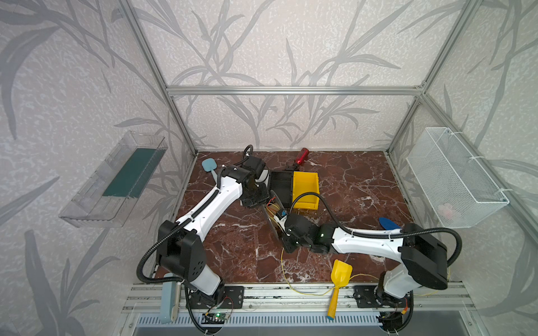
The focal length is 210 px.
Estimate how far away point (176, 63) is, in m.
0.888
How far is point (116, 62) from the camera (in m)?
0.707
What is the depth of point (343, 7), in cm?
74.7
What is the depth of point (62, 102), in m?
0.533
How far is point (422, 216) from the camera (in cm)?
100.9
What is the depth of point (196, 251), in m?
0.437
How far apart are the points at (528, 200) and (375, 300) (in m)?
0.551
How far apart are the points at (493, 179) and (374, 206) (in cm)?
44.5
